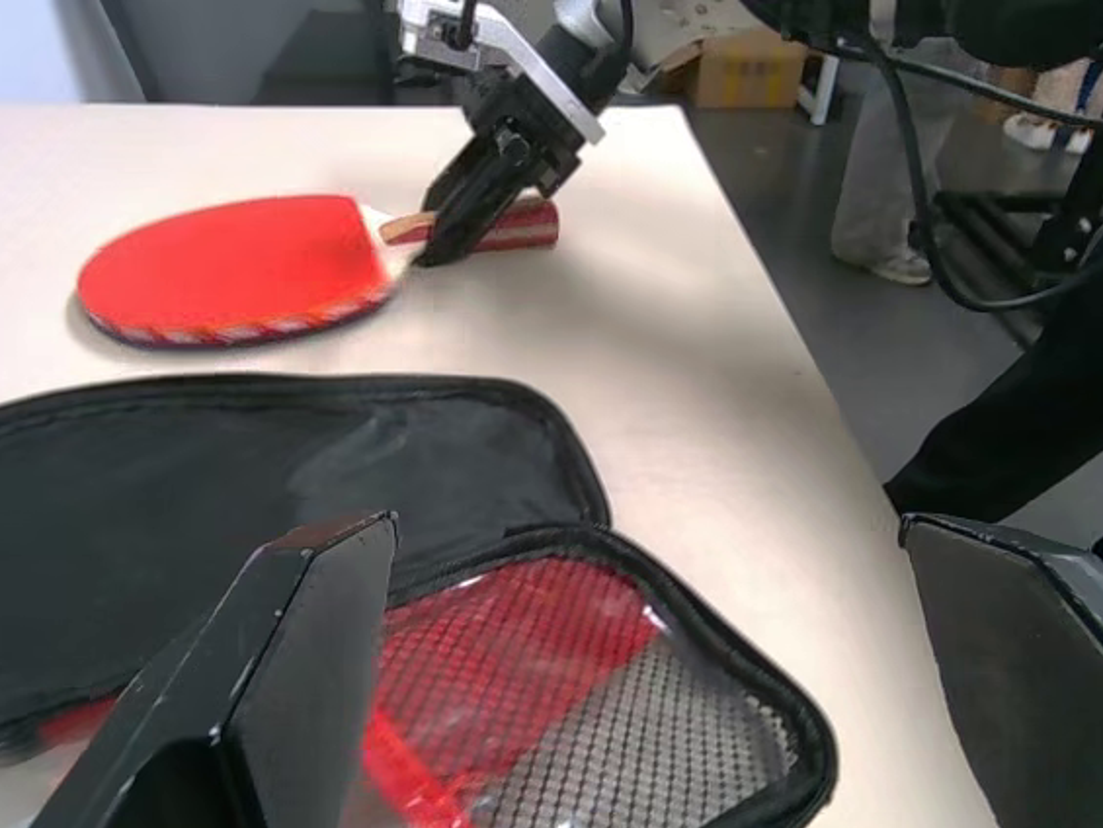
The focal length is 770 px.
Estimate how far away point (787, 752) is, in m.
0.21
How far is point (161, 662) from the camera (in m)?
0.06
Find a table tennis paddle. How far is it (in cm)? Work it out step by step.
Position in the image: (291, 264)
Edge pixels: (78, 296), (420, 247)
Apparent size = sqrt((420 - 78)^2 + (296 - 247)^2) = 345 px
Actual size: about 17.2 cm
Depth = focal length * actual size / apparent size = 770 * 17.2 / 345 = 38.4 cm
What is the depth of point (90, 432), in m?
0.31
